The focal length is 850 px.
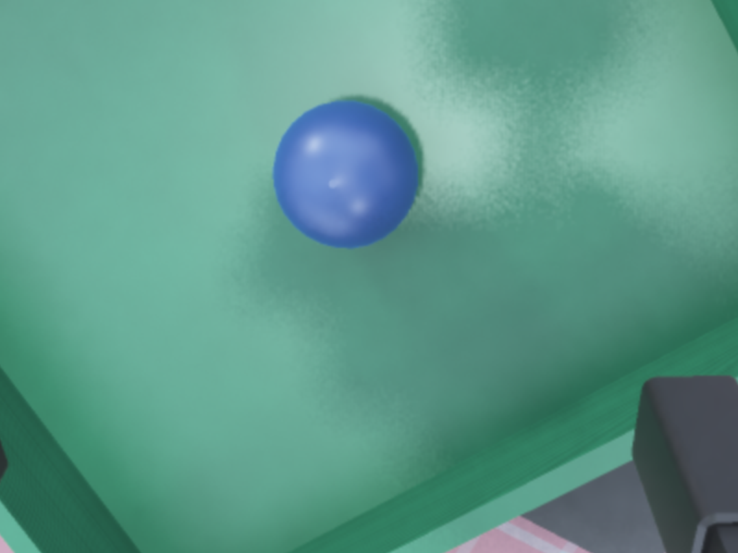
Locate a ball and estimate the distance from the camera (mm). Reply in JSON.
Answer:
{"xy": [344, 174], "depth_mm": 192}

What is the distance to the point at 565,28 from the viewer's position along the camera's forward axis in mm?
212

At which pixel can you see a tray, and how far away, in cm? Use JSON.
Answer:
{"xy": [258, 359], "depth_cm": 24.3}

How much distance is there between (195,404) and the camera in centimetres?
24.9

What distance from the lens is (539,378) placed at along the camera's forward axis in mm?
232

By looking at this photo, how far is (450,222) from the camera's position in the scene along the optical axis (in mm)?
227

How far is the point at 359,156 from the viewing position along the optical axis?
7.59 inches

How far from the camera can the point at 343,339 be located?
23.8cm

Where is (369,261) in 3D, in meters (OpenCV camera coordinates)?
(0.000, -0.004, 0.232)

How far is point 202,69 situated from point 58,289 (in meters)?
0.076

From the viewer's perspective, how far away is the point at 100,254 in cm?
24.3

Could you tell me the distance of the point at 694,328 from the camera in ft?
0.732

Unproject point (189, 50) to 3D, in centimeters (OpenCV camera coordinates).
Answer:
(-4.6, -5.8, 22.7)
